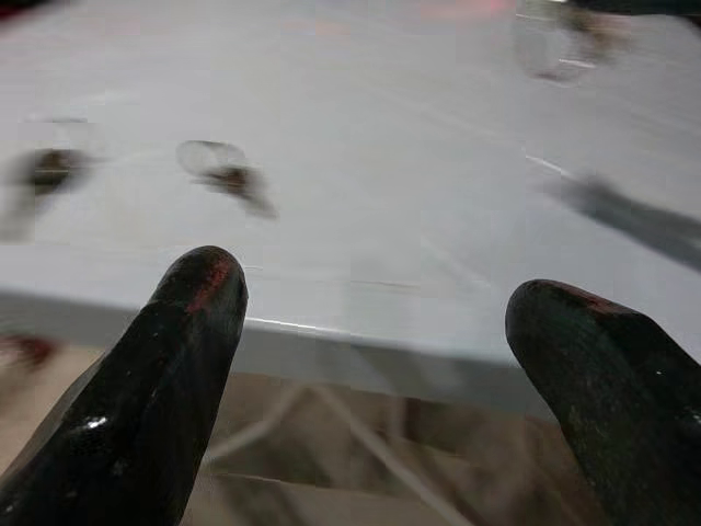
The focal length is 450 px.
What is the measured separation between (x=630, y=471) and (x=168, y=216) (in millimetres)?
245

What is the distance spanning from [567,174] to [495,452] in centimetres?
74.2

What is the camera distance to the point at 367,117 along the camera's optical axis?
334 mm

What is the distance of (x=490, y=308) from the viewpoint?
19.7 cm

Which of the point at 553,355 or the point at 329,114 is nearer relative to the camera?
the point at 553,355

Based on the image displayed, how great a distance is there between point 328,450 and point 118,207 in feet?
2.437

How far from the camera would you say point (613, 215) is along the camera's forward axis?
0.238m

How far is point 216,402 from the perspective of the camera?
0.084m

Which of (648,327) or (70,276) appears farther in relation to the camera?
(70,276)

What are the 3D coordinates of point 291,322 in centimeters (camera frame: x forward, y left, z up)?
(19.7, 2.6, -2.6)

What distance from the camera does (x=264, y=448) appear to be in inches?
35.08

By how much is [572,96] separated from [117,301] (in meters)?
0.349

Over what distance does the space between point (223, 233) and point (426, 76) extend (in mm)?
248

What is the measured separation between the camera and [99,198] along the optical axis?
0.270 m

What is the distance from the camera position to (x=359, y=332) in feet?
0.629

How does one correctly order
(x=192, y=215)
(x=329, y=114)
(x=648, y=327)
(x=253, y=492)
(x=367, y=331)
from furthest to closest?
1. (x=253, y=492)
2. (x=329, y=114)
3. (x=192, y=215)
4. (x=367, y=331)
5. (x=648, y=327)

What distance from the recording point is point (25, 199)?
0.886 feet

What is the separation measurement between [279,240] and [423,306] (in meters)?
0.084

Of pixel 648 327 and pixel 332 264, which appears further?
pixel 332 264

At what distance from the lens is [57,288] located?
0.719 feet

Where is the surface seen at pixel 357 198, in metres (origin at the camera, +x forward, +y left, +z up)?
(0.260, -0.004, 0.037)

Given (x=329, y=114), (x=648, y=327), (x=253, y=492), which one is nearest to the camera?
(x=648, y=327)

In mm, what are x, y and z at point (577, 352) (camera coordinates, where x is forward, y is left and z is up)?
(78, -40, -16)
